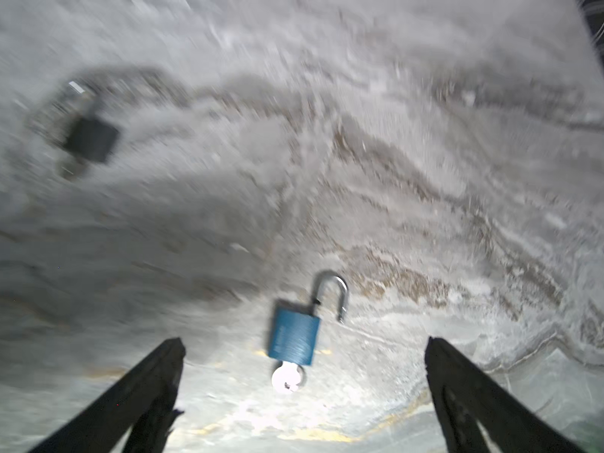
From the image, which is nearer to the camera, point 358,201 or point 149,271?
point 149,271

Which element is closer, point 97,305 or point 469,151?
point 97,305

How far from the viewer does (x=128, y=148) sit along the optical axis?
21.1 cm

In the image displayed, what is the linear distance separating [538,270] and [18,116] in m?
0.52

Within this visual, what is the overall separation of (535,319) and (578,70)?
0.39m

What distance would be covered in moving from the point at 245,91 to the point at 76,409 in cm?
26.5

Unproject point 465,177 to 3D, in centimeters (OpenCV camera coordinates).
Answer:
(19.0, -5.4, 28.9)

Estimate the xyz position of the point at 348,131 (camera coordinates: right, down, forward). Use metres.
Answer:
(0.050, -0.095, 0.263)

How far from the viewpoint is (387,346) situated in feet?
0.77

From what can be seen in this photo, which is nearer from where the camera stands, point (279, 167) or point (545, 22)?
point (279, 167)

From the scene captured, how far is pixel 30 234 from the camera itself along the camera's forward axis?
0.19 meters

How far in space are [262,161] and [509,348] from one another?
0.30 metres

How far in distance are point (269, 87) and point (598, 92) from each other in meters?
0.52

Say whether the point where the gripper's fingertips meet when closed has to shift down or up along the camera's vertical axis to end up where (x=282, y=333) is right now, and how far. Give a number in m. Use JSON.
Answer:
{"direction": "down", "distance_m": 0.033}

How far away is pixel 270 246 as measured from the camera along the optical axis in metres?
0.23

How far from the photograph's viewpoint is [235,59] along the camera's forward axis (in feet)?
0.81

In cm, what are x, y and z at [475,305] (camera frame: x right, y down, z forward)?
(17.8, 7.5, 26.2)

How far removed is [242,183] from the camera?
228 mm

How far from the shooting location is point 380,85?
0.930ft

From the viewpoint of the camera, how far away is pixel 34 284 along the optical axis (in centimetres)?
18.3

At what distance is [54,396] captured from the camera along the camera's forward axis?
176 mm

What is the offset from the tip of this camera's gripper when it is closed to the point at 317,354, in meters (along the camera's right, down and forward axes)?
(0.012, 0.054, 0.122)

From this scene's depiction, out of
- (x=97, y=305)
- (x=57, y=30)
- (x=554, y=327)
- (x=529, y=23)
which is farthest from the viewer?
(x=529, y=23)

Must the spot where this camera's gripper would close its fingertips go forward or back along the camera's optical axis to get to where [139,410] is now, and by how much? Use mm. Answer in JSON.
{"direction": "back", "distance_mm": 21}

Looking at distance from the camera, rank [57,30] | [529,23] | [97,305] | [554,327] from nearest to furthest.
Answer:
[97,305], [57,30], [554,327], [529,23]

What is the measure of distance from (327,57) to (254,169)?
15.1cm

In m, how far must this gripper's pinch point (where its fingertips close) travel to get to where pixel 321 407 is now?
0.15
